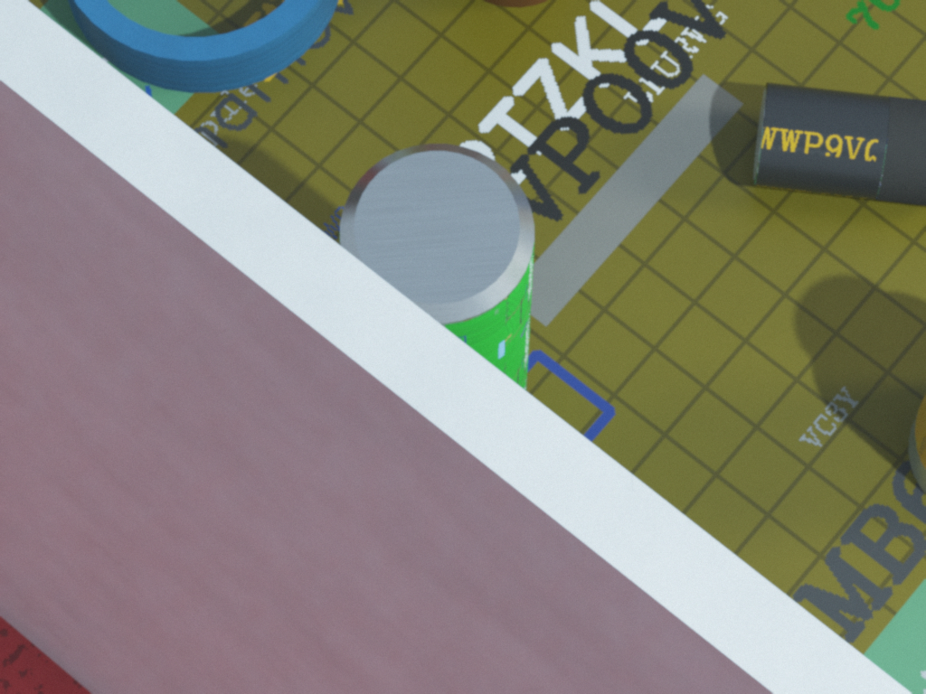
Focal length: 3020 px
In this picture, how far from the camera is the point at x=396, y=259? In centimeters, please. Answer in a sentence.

Looking through the camera, the point at x=396, y=259 is about 81.2 centimetres away.

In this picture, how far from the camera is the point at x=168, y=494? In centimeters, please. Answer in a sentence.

Looking through the camera, the point at x=168, y=494 is about 101.3 centimetres away.

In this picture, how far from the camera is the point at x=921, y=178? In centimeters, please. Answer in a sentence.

Looking through the camera, the point at x=921, y=178 is about 93.8 centimetres away.

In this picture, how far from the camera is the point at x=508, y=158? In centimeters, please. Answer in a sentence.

Looking through the camera, the point at x=508, y=158 is about 96.9 centimetres away.

